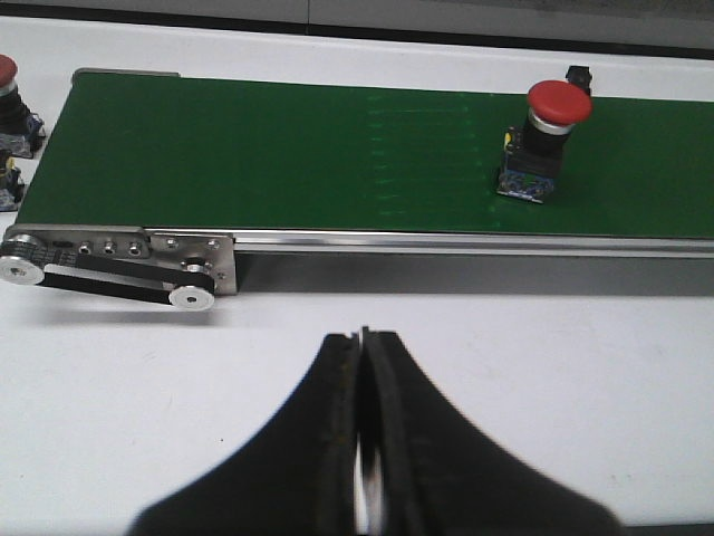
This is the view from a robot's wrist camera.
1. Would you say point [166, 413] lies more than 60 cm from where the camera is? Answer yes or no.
No.
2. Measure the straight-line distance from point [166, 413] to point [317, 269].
14.3 cm.
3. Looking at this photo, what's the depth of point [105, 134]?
37.9 cm.
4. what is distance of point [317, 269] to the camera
41.2 cm.
